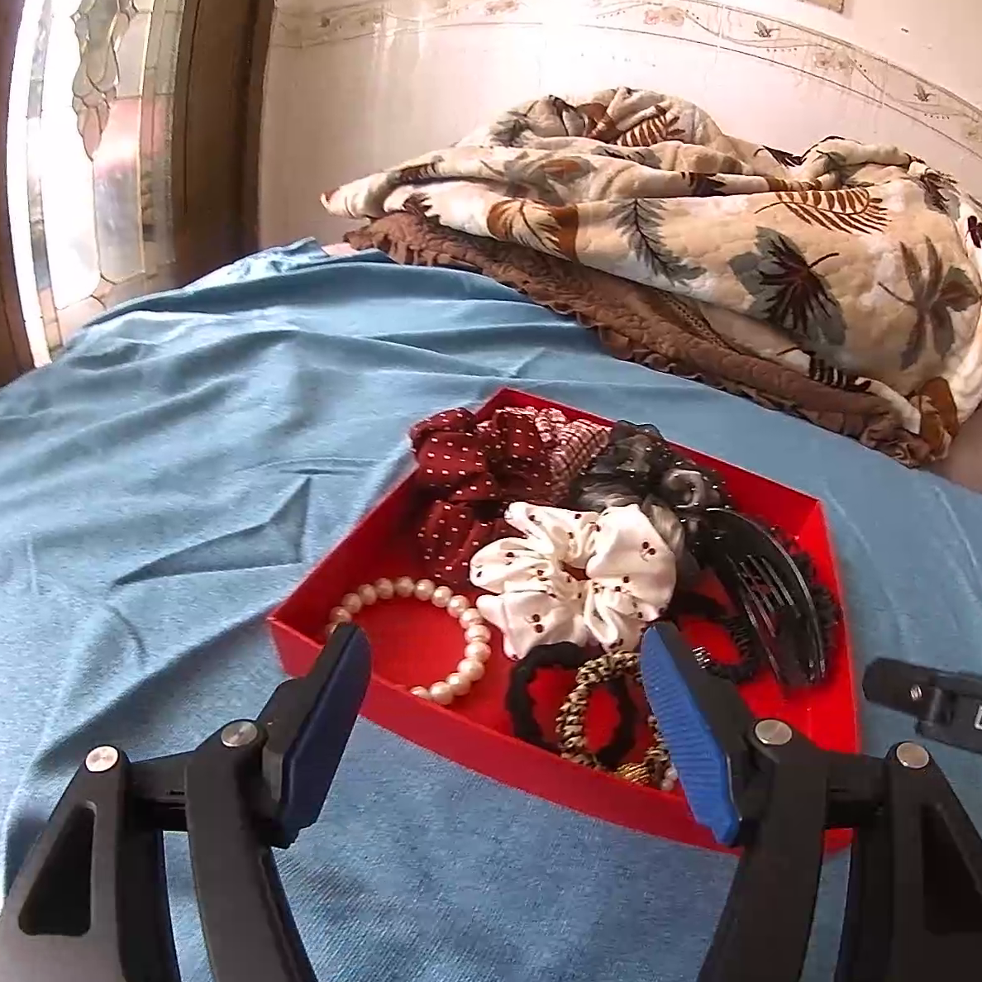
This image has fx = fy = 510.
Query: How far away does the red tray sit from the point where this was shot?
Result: 15.4 cm.
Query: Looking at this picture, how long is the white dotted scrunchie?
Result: 8.7 cm.
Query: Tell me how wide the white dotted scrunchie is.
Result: 6.0 cm.
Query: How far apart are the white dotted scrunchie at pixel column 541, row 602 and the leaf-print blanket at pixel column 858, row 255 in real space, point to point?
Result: 50.7 cm.
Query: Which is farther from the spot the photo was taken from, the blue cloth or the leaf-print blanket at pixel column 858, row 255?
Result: The leaf-print blanket.
